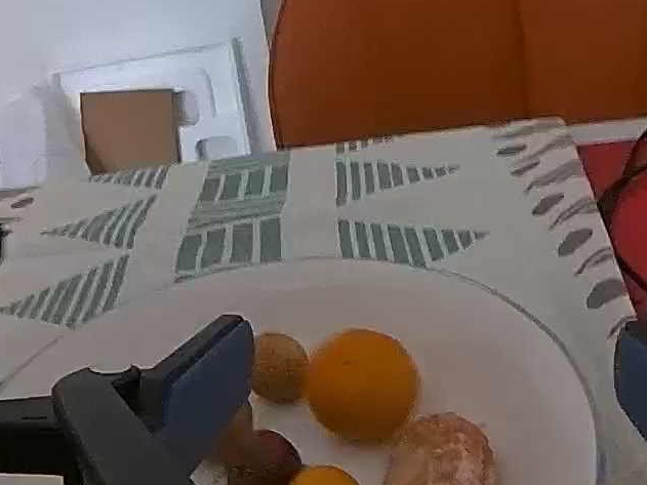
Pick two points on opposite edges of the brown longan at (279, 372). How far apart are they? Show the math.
Physical span ≈ 2.6 cm
Opposite edges: (277, 404), (283, 333)
Span in the image = √((283 - 277)² + (404 - 333)²) = 71 px
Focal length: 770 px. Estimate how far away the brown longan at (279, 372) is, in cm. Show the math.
Depth = focal length · physical span / span in the image = 770 · 2.6 / 71 = 28.2 cm
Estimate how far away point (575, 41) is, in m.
0.74
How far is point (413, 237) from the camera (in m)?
0.38
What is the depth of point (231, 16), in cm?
164.8
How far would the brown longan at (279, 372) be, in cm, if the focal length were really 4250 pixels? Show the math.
Depth = focal length · physical span / span in the image = 4250 · 2.6 / 71 = 155.6 cm
